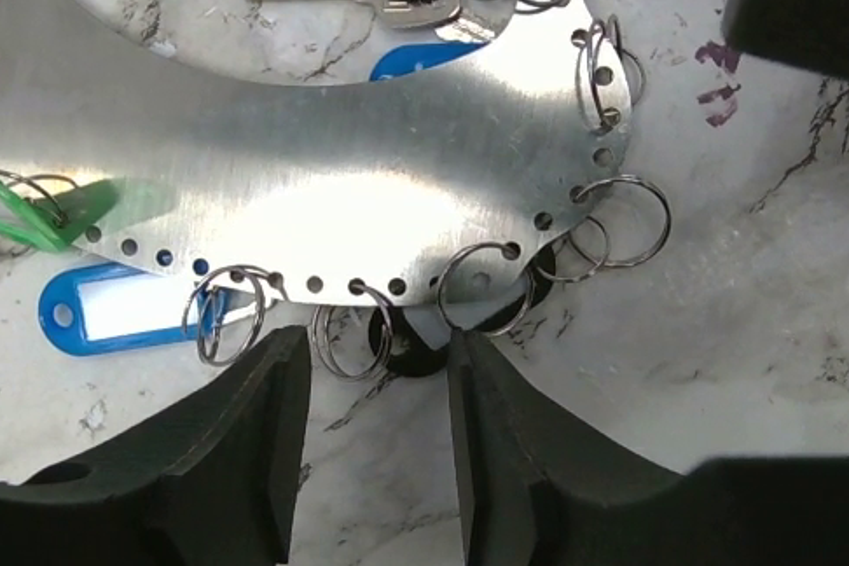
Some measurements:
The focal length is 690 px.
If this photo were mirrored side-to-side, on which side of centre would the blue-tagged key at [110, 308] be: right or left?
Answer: right
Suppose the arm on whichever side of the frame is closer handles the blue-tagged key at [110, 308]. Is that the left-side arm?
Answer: yes
